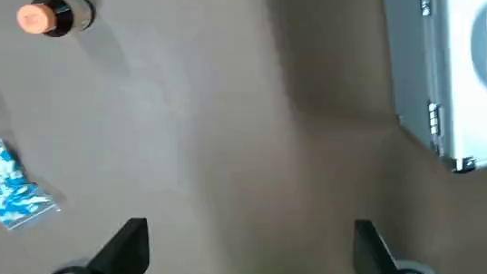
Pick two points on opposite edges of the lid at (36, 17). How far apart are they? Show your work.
True size ≈ 2.9 cm
Opposite edges: (36, 4), (36, 34)
Apparent size = 34 - 4 = 30 px
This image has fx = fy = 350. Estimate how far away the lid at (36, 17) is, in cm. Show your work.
Distance = focal length · true size / apparent size = 350 · 2.9 / 30 = 33.8 cm
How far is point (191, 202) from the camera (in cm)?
53.9
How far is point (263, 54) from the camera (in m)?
0.47
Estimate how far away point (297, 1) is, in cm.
45.3
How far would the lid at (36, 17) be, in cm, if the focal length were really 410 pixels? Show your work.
Distance = focal length · true size / apparent size = 410 · 2.9 / 30 = 39.6 cm
